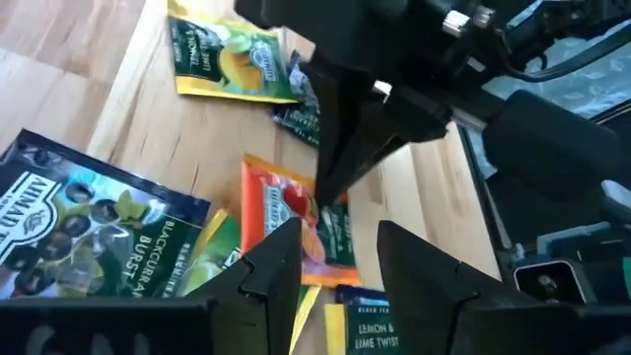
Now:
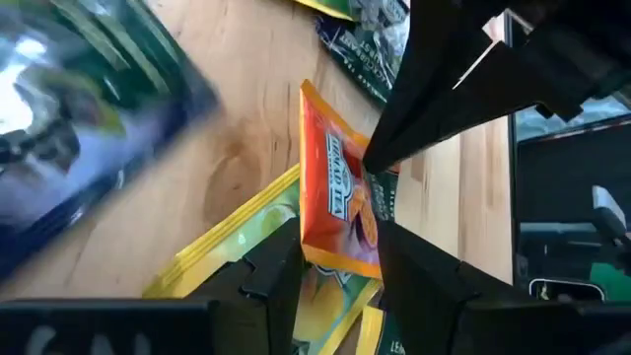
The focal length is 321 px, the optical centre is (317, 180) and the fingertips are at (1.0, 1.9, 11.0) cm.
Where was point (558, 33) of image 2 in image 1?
[403, 86]
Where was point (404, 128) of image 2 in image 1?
[334, 166]
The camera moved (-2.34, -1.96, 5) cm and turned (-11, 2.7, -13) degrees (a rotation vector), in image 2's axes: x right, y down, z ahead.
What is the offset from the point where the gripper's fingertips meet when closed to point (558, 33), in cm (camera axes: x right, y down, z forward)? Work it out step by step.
Same point in image 1: (403, 86)
Lens distortion: small
Without the rotation = (403, 86) rotated by (11, -2.7, 13) degrees = (420, 39)
Disparity in x = 420 − 558 = -138 px
Pixels from centre = 420 − 317 = 103 px
Depth = (focal length × move right − pixels from centre × move ahead) ÷ disparity = (321 × (-2.34) − 103 × 5) ÷ (-138) = (-751.14 − 515) ÷ (-138) = -1266.14 ÷ (-138) = 9.2 cm
Right of the camera = (x − centre x) × depth ÷ focal length = (558 − 317) × 9.2 ÷ 321 = 6.9 cm
Down from the camera = (y − centre y) × depth ÷ focal length = (33 − 180) × 9.2 ÷ 321 = -4.2 cm
From the fingertips = (right, down, depth) − fingertips = (6.9, -4.2, 9.2) − (1.0, 1.9, 11.0) = (5.9, -6.1, -1.8) cm
Is that point where the fingertips would close? no
